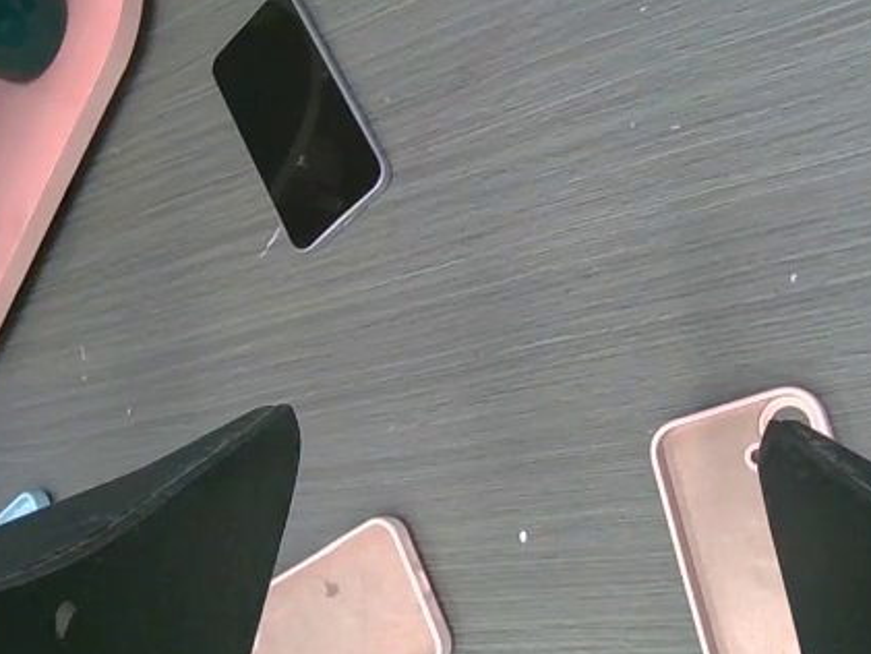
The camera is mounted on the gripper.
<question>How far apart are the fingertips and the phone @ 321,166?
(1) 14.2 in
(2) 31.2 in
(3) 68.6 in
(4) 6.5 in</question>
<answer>(1)</answer>
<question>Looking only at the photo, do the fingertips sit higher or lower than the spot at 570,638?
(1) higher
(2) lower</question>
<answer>(1)</answer>
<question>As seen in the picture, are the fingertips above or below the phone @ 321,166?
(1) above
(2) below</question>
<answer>(2)</answer>
